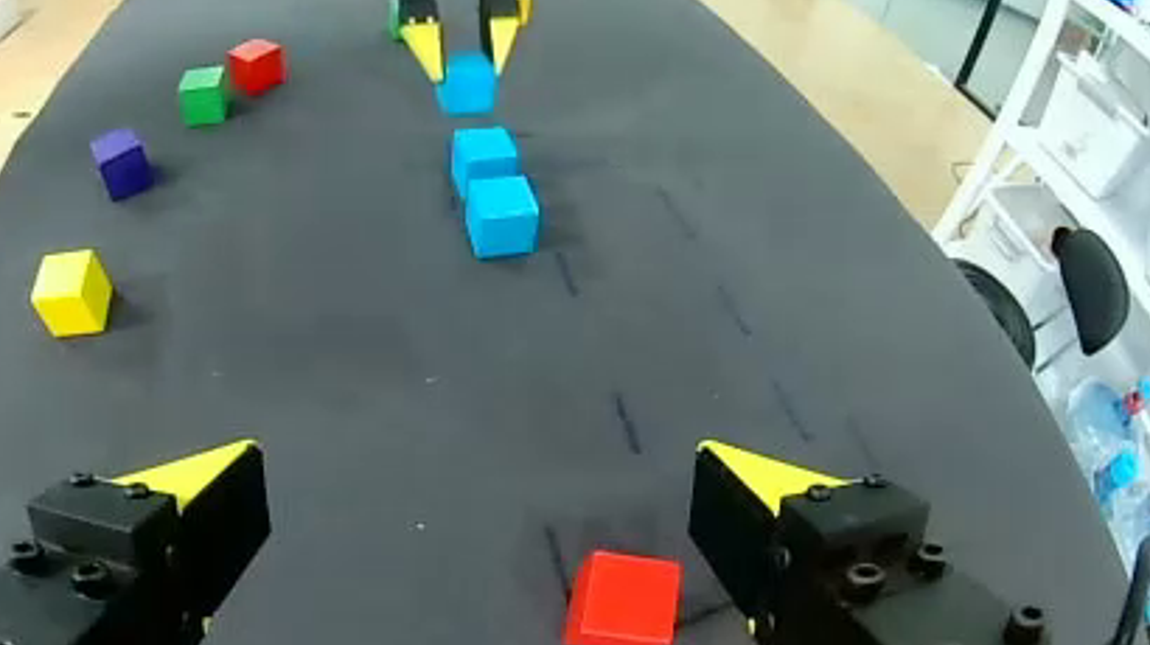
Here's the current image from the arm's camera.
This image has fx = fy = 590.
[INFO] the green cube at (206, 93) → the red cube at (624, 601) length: 37.8 cm.
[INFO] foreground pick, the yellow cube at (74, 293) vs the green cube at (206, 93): The yellow cube.
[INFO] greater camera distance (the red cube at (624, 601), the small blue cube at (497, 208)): The small blue cube.
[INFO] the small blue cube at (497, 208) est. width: 3.6 cm.
